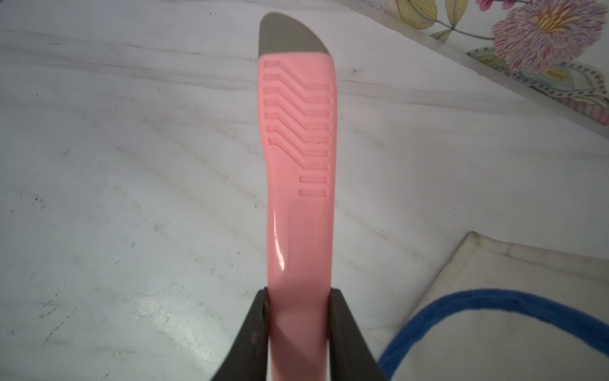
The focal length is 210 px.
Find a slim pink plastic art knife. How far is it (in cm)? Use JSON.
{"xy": [297, 78], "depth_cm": 8.1}
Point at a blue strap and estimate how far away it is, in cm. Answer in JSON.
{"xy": [413, 330], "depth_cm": 21.3}
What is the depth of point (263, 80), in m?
0.08
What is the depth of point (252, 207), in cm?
24.1
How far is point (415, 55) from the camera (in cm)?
27.1
